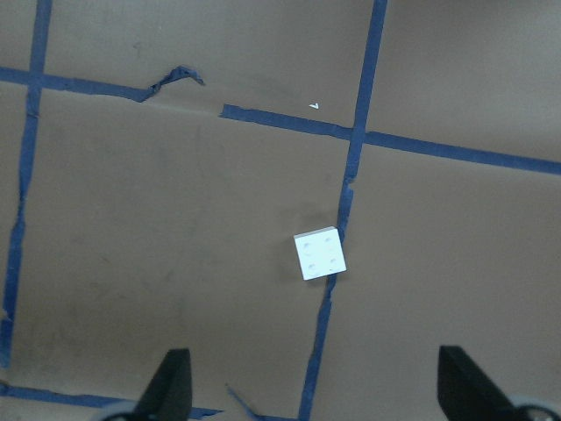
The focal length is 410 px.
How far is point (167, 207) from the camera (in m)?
0.306
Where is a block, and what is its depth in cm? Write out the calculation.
Position in the image: (318, 247)
Opposite edges: (315, 231), (325, 275)
Apparent span = sqrt((325 - 315)^2 + (275 - 231)^2) = 45 px
Real span ≈ 3.3 cm
Distance from the camera = focal length * real span / apparent span = 410 * 3.3 / 45 = 30.1 cm
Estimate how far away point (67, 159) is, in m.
0.297
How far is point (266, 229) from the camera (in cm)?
31.3
